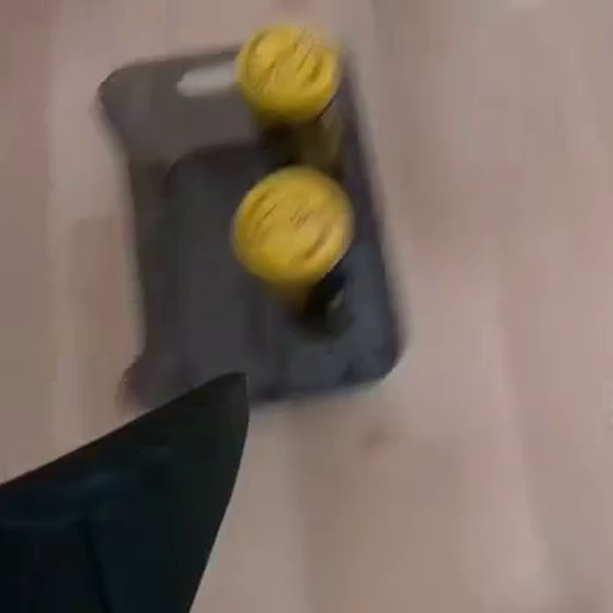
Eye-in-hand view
- If fog creeps into the image from the top edge, which of the yellow-lidded spice jar at x=292, y=218 or the yellow-lidded brown jar at x=288, y=60 is swallowed first?
- the yellow-lidded brown jar
- Suppose the image is rotated 180 degrees. Which of the yellow-lidded brown jar at x=288, y=60 or the yellow-lidded spice jar at x=292, y=218 would end up nearer the top edge?
- the yellow-lidded spice jar
